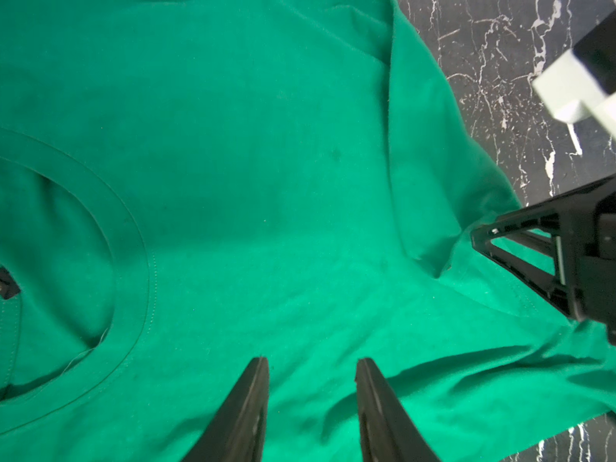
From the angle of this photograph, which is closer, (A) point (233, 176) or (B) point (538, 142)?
(A) point (233, 176)

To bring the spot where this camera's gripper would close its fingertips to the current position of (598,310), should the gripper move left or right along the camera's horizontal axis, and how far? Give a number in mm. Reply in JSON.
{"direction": "right", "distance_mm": 136}

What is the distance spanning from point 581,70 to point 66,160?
29.0 centimetres

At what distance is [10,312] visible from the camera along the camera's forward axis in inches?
6.47

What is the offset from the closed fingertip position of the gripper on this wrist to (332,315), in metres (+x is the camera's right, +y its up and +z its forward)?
(0.016, -0.014, 0.110)

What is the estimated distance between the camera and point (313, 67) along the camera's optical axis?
206 mm

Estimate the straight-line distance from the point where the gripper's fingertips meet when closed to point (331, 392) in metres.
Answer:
0.131

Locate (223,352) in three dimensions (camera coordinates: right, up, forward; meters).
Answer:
(-0.061, -0.082, 0.190)

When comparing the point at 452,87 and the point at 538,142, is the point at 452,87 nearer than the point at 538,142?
Yes

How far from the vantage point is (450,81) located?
0.234m

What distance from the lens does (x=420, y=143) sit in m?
0.214

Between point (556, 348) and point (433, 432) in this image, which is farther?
point (556, 348)

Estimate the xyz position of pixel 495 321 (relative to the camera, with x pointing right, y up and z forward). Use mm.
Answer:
(176, -79, 239)

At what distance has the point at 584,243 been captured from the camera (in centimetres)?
12.3

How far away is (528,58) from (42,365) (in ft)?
1.541

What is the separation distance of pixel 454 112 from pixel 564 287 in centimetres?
14.1

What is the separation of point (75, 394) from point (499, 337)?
1.100 ft

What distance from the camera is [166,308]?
183 millimetres

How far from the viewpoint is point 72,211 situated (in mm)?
172

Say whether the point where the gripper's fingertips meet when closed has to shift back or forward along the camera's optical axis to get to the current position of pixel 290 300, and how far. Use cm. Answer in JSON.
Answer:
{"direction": "forward", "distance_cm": 10.4}

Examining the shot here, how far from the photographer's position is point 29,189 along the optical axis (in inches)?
6.54

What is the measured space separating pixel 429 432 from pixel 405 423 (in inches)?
8.42

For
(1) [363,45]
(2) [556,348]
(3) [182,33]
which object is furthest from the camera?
(2) [556,348]

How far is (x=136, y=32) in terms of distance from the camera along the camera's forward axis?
0.180 meters

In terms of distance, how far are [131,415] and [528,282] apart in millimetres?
276

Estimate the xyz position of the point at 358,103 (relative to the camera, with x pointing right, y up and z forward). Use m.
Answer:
(0.042, 0.100, 0.213)

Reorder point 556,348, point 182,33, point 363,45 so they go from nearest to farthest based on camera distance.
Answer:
point 182,33 < point 363,45 < point 556,348
